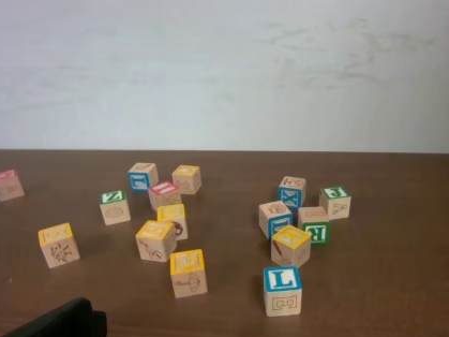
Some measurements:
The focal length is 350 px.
What's the approach distance from the fingertips to the yellow block at column 186, row 261? Tell me briefly.
=> Still 0.200 m.
What's the approach distance from the fingertips to the cube at column 58, row 243? Tell me briefly.
=> Still 0.236 m.
What lateral correction lines the TCP up with the cube at column 58, row 243? Tell me briefly.
=> Best guess: 0.221 m to the left.
How far do the fingertips need to slide left or right to match up with the yellow block at column 186, row 261? Tell me briefly.
=> Maybe 0.076 m to the left.
